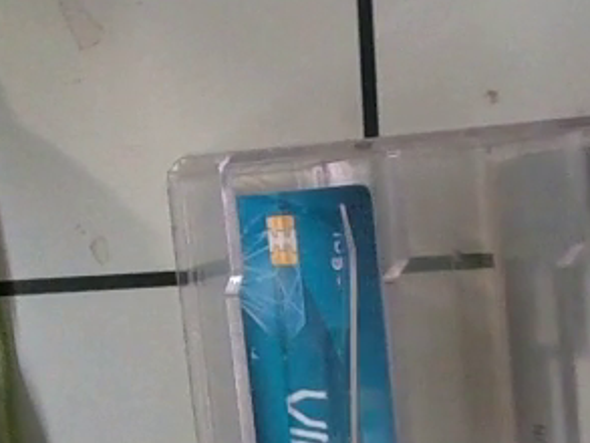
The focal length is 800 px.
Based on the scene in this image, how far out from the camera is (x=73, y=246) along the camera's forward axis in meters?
0.203

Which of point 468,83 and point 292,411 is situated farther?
point 468,83

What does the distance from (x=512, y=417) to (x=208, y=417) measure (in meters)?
0.076

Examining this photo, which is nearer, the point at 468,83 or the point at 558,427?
the point at 558,427

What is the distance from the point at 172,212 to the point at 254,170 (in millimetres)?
23

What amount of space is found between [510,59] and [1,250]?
0.137m

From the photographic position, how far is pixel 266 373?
0.596 feet

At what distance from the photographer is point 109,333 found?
0.668 feet

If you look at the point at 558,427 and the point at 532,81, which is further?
the point at 532,81

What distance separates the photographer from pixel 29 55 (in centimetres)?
20.1

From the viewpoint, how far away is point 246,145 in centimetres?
20.1

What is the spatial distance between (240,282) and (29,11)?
8.6cm

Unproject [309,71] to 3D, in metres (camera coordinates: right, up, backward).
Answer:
(0.004, 0.037, -0.200)

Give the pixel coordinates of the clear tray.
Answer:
(478, 148)

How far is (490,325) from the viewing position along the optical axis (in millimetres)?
200

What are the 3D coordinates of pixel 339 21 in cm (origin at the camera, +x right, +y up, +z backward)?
(1.1, 5.0, -20.0)

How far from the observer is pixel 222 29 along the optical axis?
200mm

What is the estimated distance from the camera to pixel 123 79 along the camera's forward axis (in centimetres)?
20.1
